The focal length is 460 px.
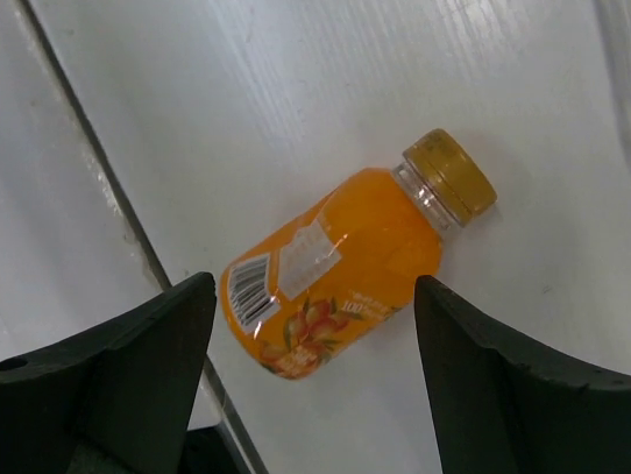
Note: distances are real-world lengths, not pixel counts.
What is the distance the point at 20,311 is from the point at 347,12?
11.70 inches

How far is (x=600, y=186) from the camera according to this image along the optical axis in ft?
0.617

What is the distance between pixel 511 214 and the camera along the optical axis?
203 millimetres

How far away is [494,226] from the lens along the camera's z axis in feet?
0.679

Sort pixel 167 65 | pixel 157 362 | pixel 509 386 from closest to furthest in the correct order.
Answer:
pixel 509 386
pixel 157 362
pixel 167 65

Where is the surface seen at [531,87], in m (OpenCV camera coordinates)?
(0.091, -0.063, 0.186)

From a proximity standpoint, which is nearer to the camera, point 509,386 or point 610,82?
point 509,386

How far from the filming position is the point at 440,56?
194 millimetres

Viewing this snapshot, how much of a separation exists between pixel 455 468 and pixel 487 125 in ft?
0.480

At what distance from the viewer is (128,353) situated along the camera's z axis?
88 millimetres

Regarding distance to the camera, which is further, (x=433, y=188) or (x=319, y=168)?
(x=319, y=168)

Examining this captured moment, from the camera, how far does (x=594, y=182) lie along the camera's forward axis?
0.618 feet

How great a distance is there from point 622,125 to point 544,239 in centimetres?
5.6

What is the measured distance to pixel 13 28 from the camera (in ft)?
0.855

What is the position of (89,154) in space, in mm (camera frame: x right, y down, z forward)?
(-132, -48, 267)

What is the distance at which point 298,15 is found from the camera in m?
0.209

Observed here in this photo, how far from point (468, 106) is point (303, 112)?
0.253 ft

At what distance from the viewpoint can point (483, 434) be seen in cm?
8.0

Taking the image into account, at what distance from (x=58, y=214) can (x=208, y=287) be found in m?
0.193

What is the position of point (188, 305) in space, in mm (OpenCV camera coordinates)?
(-34, 18, 122)

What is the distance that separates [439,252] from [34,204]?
0.254 m

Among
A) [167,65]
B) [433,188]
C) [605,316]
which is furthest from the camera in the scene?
[167,65]

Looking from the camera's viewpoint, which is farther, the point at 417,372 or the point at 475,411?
the point at 417,372
